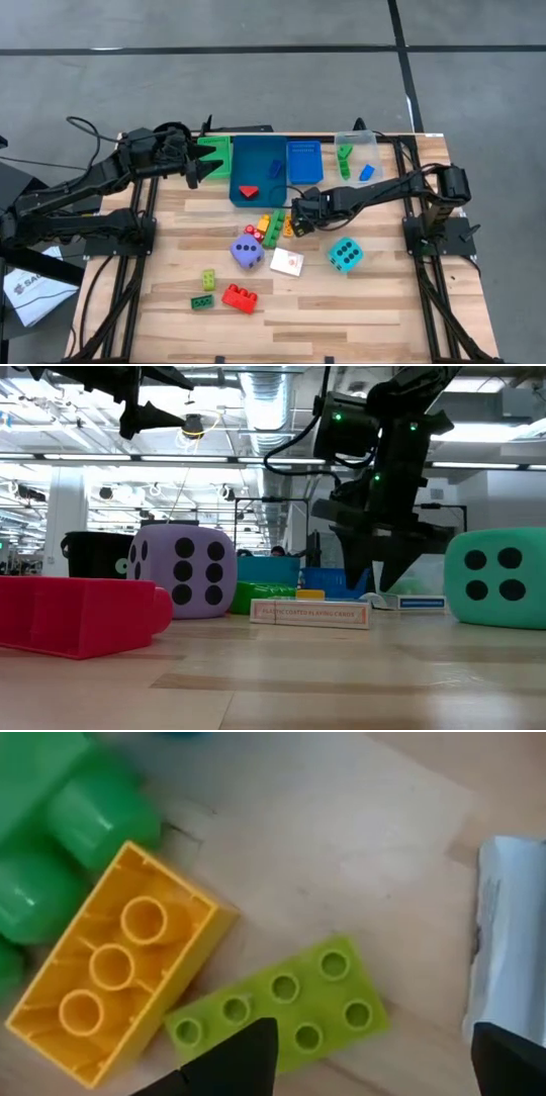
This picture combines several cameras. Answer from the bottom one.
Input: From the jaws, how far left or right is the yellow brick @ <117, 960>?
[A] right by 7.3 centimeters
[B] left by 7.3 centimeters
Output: [B] left by 7.3 centimeters
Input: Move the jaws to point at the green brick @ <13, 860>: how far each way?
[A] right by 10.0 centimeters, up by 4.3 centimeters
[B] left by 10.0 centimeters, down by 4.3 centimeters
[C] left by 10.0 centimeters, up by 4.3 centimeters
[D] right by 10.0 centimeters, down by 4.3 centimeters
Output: [C] left by 10.0 centimeters, up by 4.3 centimeters
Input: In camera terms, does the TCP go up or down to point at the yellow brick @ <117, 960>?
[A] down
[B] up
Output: [B] up
